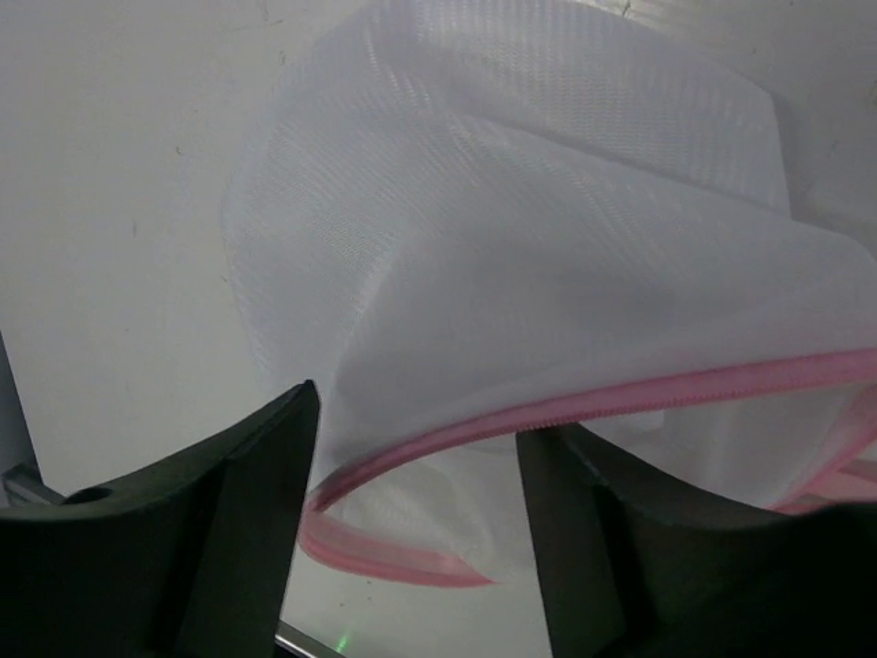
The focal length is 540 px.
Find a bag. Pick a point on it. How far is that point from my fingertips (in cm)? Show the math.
Where the fingertips would meet: at (415, 396), depth ≈ 14.9 cm
Bag: at (507, 220), depth ≈ 18.2 cm
Forward = object depth − fingertip depth = 18.2 − 14.9 = 3.3 cm
Right of the fingertips ≈ 3.0 cm
Down from the fingertips ≈ -5.6 cm
Total distance = √(forward² + right² + down²) = √(3.3² + 3.0² + (-5.6)²) = 7.2 cm
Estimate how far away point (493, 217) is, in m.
0.184
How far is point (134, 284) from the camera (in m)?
0.267
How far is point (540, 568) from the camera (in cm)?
11.4
